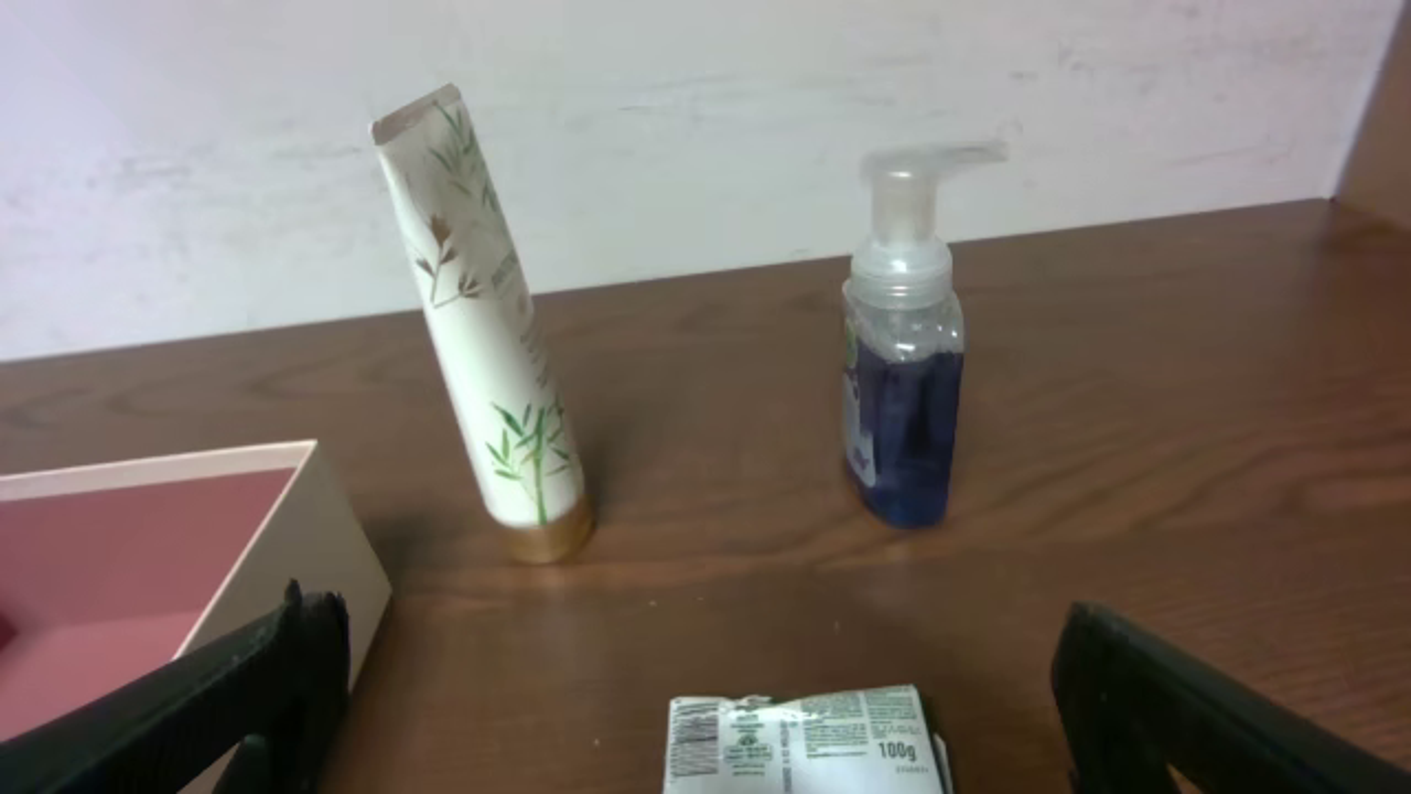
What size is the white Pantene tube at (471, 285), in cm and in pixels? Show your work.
Real size ≈ 20.8 cm
Edge pixels: (416, 102), (553, 559)
Size in the image = √((553 − 416)² + (559 − 102)²) = 477 px
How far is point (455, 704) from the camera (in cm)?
28.6
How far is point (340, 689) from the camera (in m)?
0.10
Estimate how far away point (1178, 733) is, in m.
0.07
